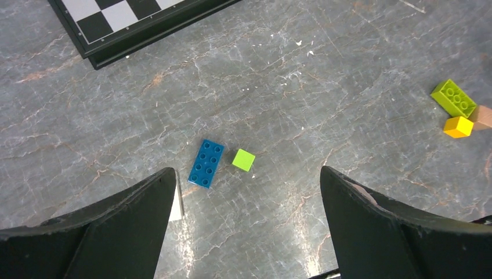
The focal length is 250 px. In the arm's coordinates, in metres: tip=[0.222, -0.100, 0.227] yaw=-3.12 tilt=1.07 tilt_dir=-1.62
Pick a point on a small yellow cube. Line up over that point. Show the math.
Small yellow cube: at (458, 126)
Where the gripper would land: (228, 181)
Offset right in the picture ≈ 0.367 m
Offset up in the picture ≈ 0.083 m
Picture right, in the arm's axes = (cos(yaw), sin(yaw)) = (cos(-3.12), sin(-3.12)) = (-1.000, -0.022)
Picture up, in the arm's axes = (-sin(yaw), cos(yaw)) = (0.022, -1.000)
Move = offset right × picture right + offset up × picture up = 0.367 × (-1.000, -0.022) + 0.083 × (0.022, -1.000) = (-0.365, -0.091) m
Target = tip + move = (0.222, -0.100) + (-0.365, -0.091) = (-0.143, -0.191) m
Length of the move = √((-0.365)² + (-0.091)²) = 0.376 m
Lined up before the move (within 0.02 m)? 0.376 ≥ 0.02, so no
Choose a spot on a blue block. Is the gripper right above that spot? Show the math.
Blue block: at (209, 155)
Where the gripper would land: (228, 181)
Offset right in the picture ≈ -0.028 m
Offset up in the picture ≈ 0.036 m
Picture right, in the arm's axes = (cos(yaw), sin(yaw)) = (cos(-3.12), sin(-3.12)) = (-1.000, -0.022)
Picture up, in the arm's axes = (-sin(yaw), cos(yaw)) = (0.022, -1.000)
Move = offset right × picture right + offset up × picture up = -0.028 × (-1.000, -0.022) + 0.036 × (0.022, -1.000) = (0.029, -0.035) m
Target = tip + move = (0.222, -0.100) + (0.029, -0.035) = (0.251, -0.135) m
Length of the move = √(0.029² + (-0.035)²) = 0.045 m
Lined up (within 0.02 m)? 0.045 ≥ 0.02, so no
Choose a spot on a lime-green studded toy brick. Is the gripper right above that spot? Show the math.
Lime-green studded toy brick: at (448, 94)
Where the gripper would land: (228, 181)
Offset right in the picture ≈ 0.359 m
Offset up in the picture ≈ 0.138 m
Picture right, in the arm's axes = (cos(yaw), sin(yaw)) = (cos(-3.12), sin(-3.12)) = (-1.000, -0.022)
Picture up, in the arm's axes = (-sin(yaw), cos(yaw)) = (0.022, -1.000)
Move = offset right × picture right + offset up × picture up = 0.359 × (-1.000, -0.022) + 0.138 × (0.022, -1.000) = (-0.356, -0.146) m
Target = tip + move = (0.222, -0.100) + (-0.356, -0.146) = (-0.134, -0.246) m
Length of the move = √((-0.356)² + (-0.146)²) = 0.385 m
Lined up (within 0.02 m)? 0.385 ≥ 0.02, so no
